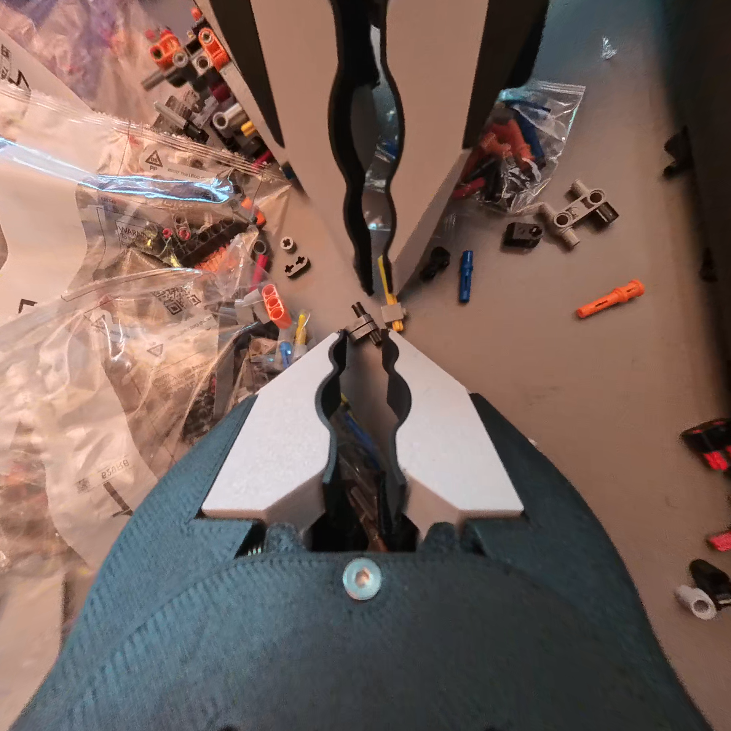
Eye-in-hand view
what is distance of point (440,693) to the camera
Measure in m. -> 0.039 m.
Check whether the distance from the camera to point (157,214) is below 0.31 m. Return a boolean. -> True
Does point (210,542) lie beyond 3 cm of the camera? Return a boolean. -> True
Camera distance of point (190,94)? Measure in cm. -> 18.0 cm.
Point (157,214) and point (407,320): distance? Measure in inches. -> 5.6 in.
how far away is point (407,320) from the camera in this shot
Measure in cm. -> 15.3 cm.
